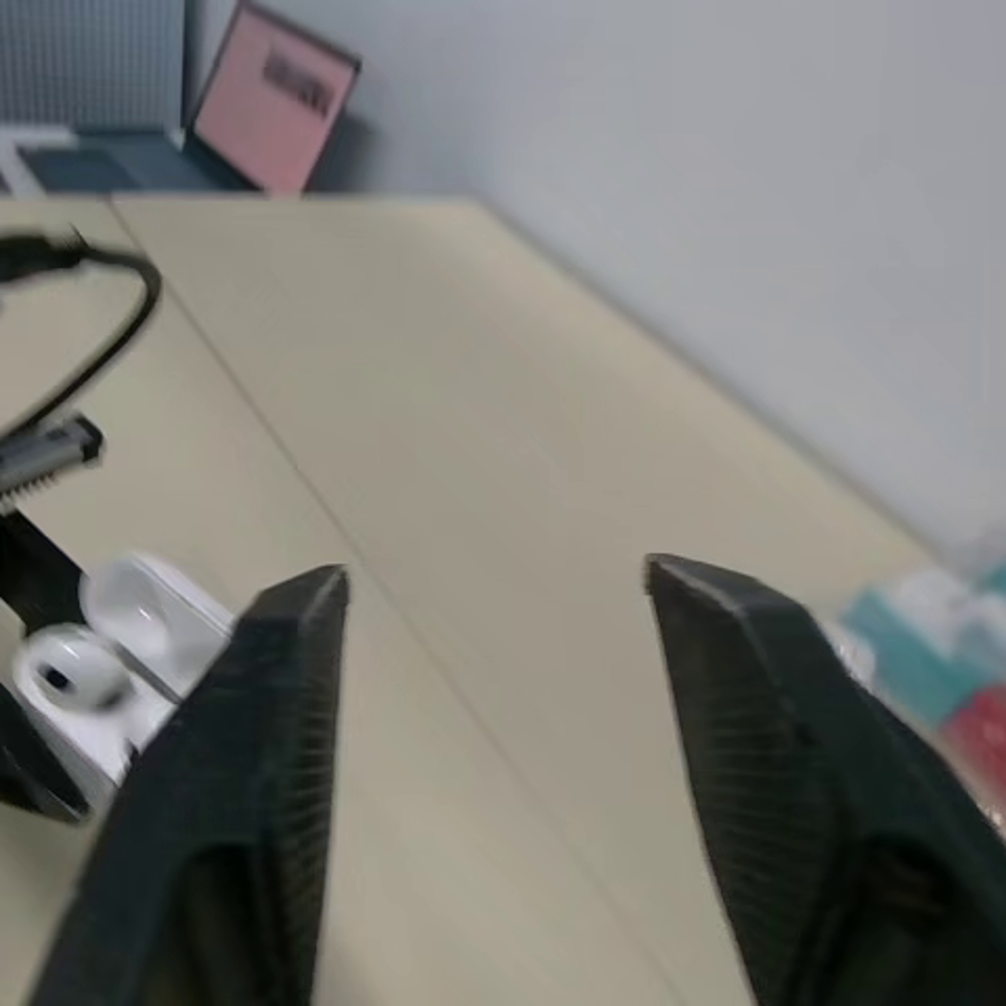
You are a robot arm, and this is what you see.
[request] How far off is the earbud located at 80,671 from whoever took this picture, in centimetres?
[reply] 17.6
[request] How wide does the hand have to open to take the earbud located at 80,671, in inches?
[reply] 0.7
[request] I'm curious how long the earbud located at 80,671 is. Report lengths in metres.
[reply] 0.023
